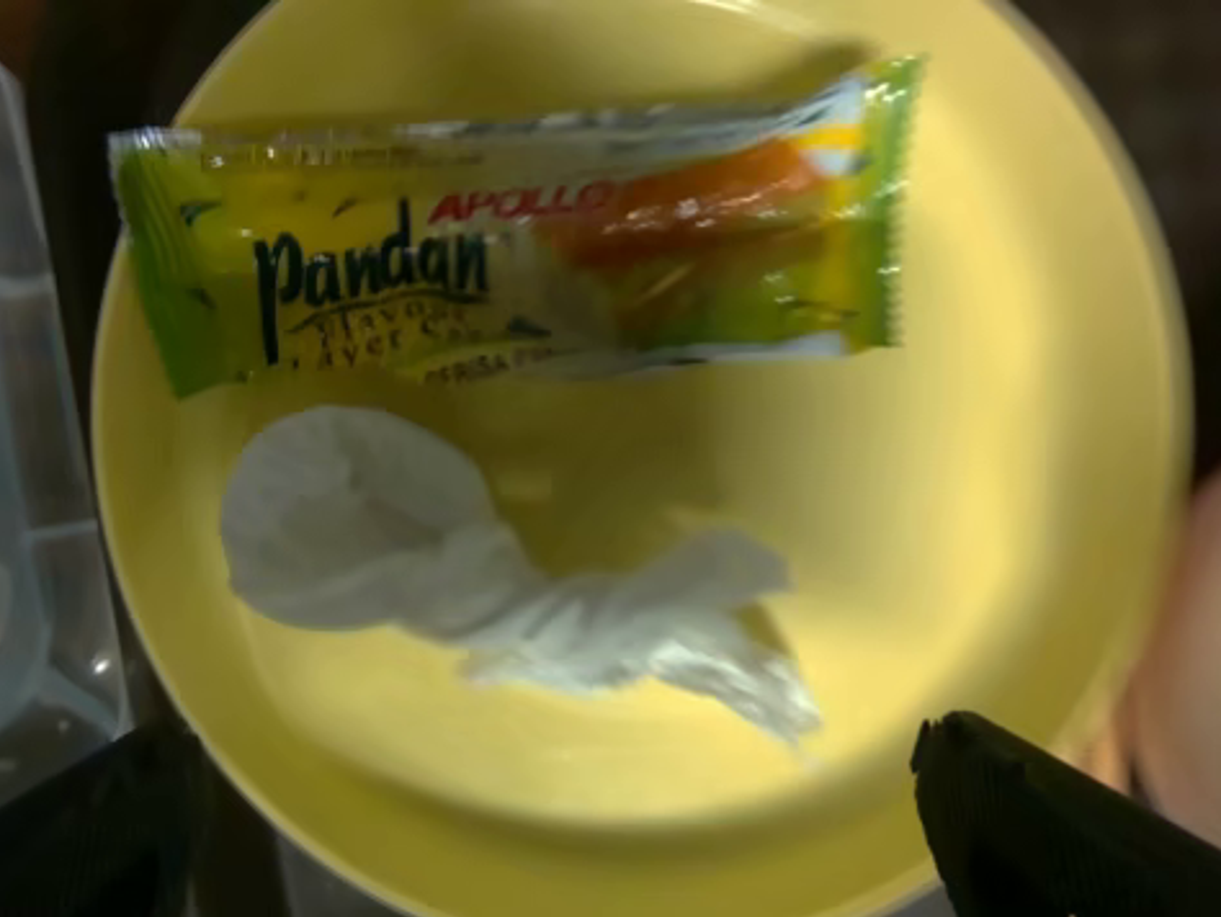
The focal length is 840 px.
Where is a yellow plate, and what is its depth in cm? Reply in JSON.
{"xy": [949, 467], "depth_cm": 17.0}
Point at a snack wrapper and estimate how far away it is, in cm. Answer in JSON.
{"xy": [616, 240], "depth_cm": 15.6}
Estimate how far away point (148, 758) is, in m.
0.086
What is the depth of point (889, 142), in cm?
15.9
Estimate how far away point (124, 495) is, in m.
0.141
